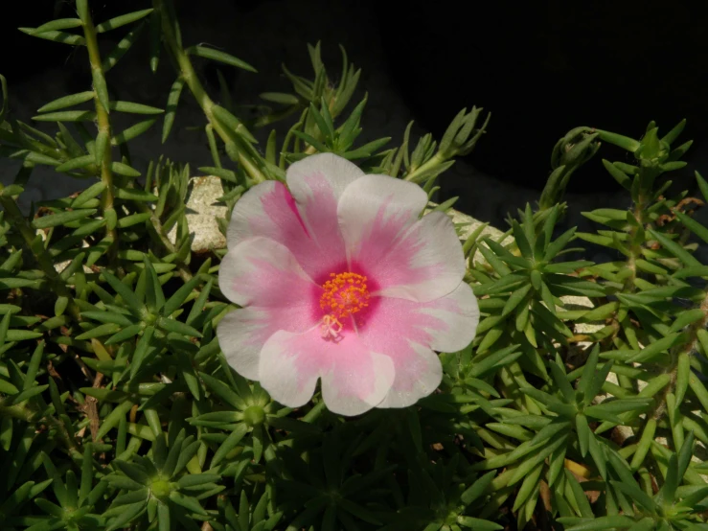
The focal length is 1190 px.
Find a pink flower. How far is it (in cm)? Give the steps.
Location: (342, 288)
Opposite edges: (237, 203), (440, 366)
Size in the image = sqrt((440 - 237)^2 + (366 - 203)^2) = 260 px
Actual size: about 4.7 cm
Distance = focal length * actual size / size in the image = 1190 * 4.7 / 260 = 21.5 cm
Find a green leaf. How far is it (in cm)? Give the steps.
Location: (219, 57)
Opposite edges: (188, 48), (257, 70)
Size in the image = sqrt((257 - 188)^2 + (70 - 48)^2) = 72 px
Actual size: about 1.6 cm
Distance = focal length * actual size / size in the image = 1190 * 1.6 / 72 = 26.4 cm
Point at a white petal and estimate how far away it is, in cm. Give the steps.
Location: (453, 319)
Opposite edges: (442, 351), (466, 283)
Size in the image = sqrt((466 - 442)^2 + (351 - 283)^2) = 72 px
Actual size: about 1.3 cm
Distance = focal length * actual size / size in the image = 1190 * 1.3 / 72 = 21.5 cm
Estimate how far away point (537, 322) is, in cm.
26.1
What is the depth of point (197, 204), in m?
0.317
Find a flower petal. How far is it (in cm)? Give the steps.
Location: (328, 363)
Opposite edges: (260, 361), (391, 382)
Size in the image = sqrt((391 - 260)^2 + (382 - 361)^2) = 133 px
Actual size: about 2.3 cm
Distance = focal length * actual size / size in the image = 1190 * 2.3 / 133 = 20.6 cm
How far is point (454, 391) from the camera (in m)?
0.248
